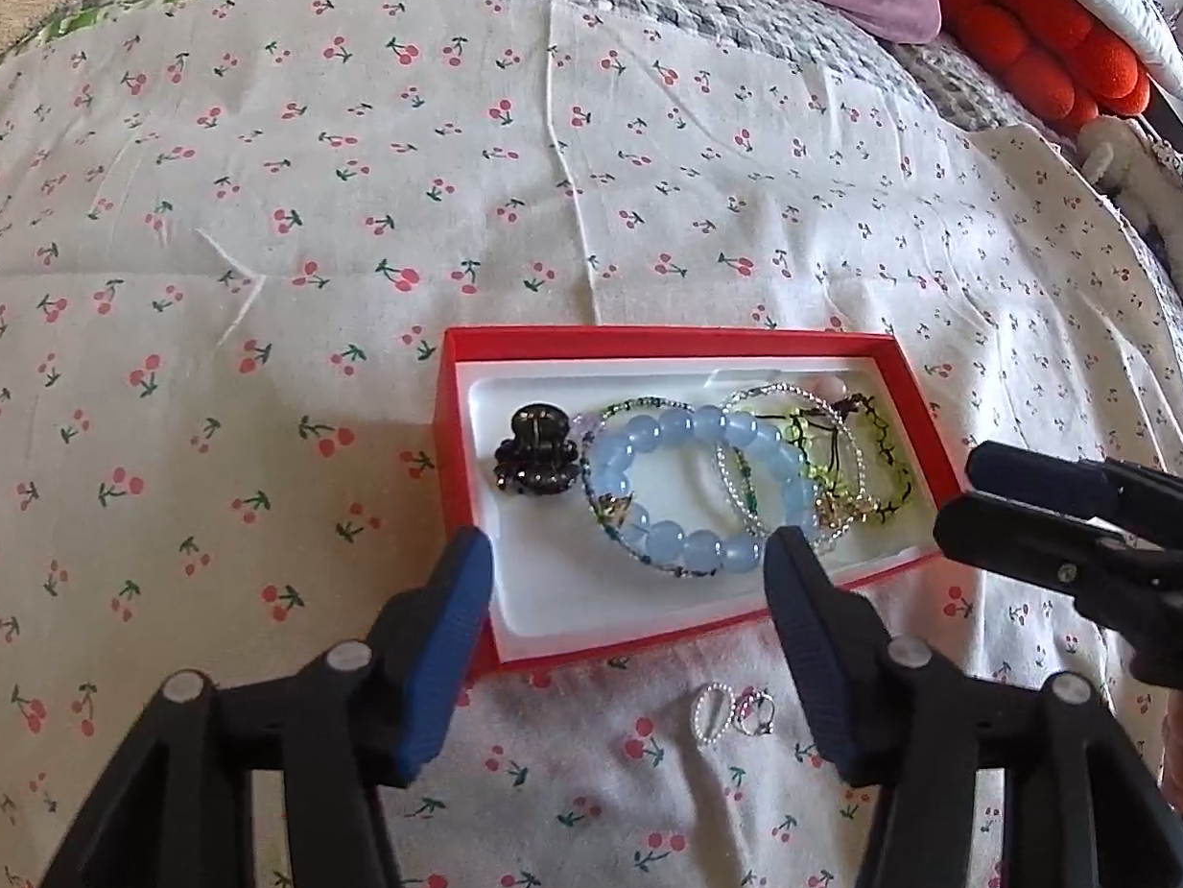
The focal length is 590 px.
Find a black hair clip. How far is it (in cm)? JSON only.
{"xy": [540, 461], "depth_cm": 15.4}
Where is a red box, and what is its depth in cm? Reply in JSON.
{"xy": [465, 345], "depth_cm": 16.2}
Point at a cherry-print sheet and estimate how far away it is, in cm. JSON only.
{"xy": [182, 253], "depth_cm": 18.0}
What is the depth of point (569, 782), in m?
0.153
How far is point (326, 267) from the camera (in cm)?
20.6
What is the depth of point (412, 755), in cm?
6.3
